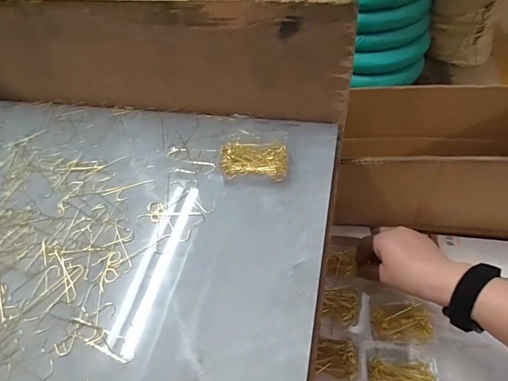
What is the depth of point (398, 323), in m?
0.462
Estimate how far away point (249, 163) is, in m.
0.383
